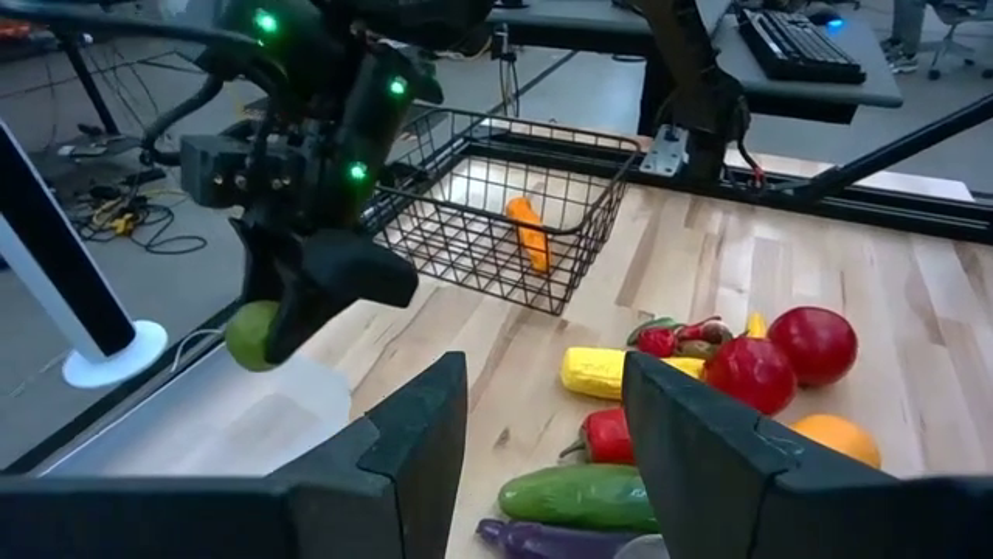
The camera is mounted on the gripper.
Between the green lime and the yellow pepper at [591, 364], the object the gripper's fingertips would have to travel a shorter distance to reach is the green lime.
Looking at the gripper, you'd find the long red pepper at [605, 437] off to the right in this shot.
